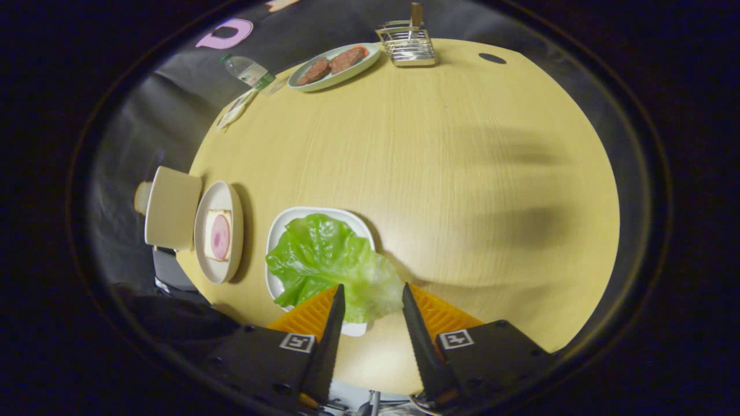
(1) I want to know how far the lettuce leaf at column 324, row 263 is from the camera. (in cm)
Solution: That's 17.8 centimetres.
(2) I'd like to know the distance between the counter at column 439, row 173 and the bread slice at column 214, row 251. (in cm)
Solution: It's about 39.2 centimetres.
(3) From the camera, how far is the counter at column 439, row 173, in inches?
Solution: 7.1 inches or so.
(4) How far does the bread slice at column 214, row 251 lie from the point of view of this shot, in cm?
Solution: Somewhere near 25.1 centimetres.
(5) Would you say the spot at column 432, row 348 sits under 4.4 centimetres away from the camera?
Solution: no
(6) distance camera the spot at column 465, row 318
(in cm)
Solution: It's about 8.8 centimetres away.
